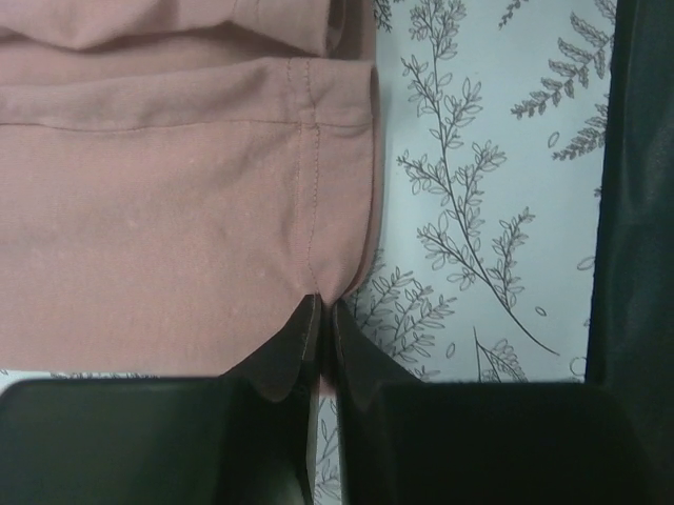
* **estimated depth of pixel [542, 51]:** 132 mm
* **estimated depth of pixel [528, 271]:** 142 mm
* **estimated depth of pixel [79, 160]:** 161 mm
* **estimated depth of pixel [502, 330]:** 146 mm
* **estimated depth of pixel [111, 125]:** 158 mm
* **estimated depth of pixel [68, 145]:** 162 mm
